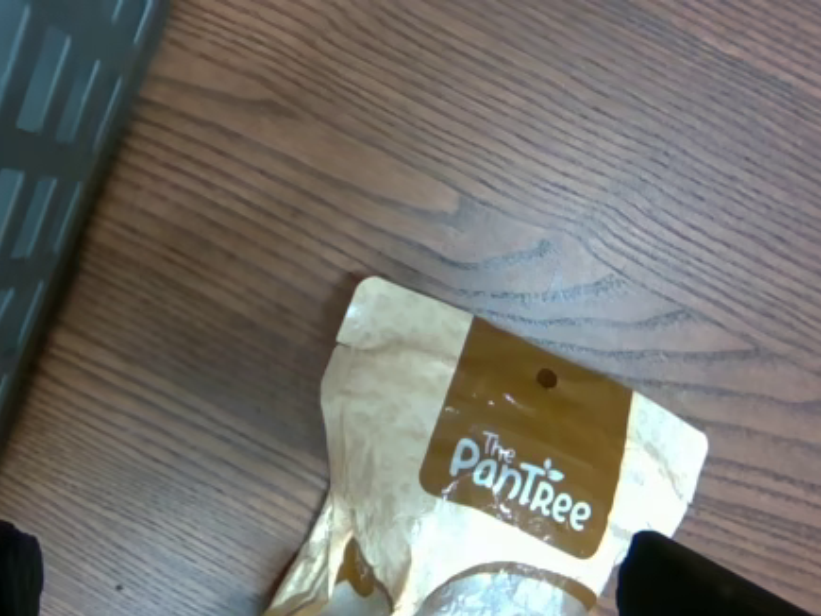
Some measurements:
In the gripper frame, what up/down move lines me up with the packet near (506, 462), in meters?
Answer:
down by 0.057
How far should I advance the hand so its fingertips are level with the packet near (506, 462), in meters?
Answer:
0.099
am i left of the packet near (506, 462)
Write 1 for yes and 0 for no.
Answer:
1
